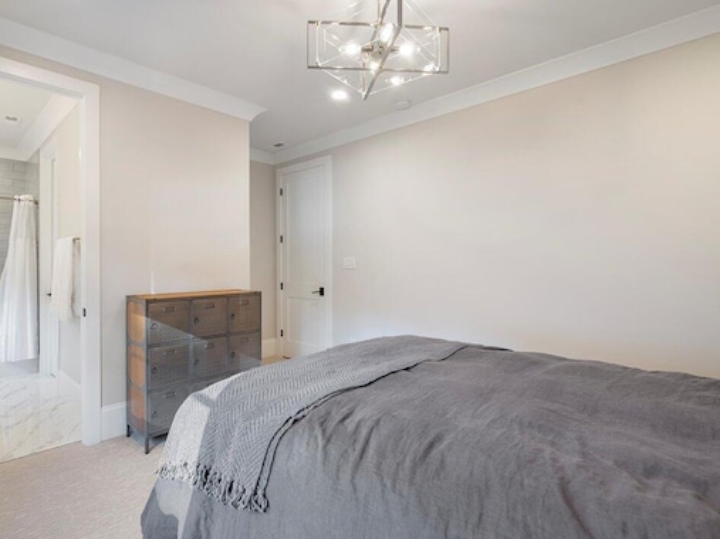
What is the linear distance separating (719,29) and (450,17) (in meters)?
1.49

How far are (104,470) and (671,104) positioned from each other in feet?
13.3

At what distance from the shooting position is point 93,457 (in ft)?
7.53

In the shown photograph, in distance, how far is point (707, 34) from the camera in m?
2.41

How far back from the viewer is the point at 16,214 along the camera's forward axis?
3.81 metres

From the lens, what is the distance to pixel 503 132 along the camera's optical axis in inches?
124

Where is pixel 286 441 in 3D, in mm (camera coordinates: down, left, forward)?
(502, 220, 1115)

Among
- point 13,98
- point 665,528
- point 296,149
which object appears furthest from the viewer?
point 296,149

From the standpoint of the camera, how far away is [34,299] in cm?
387

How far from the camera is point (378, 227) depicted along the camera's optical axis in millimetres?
3914

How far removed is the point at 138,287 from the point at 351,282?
2.10 metres

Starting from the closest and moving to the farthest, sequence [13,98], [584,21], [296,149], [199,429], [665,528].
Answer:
[665,528]
[199,429]
[584,21]
[13,98]
[296,149]

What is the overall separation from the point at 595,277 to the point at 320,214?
270 cm

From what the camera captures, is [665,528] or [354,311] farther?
[354,311]

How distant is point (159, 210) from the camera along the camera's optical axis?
2.83 meters

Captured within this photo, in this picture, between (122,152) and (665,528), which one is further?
(122,152)

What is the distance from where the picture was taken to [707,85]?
7.95ft

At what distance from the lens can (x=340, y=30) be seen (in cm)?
240

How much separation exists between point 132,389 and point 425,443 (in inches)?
92.7

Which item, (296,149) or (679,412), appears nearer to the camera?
(679,412)

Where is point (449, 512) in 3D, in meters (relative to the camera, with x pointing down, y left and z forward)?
(0.54, -0.19, 0.88)

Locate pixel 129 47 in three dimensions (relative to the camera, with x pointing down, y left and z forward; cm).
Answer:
(-148, 153, 241)

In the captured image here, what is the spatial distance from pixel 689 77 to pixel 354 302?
298 centimetres
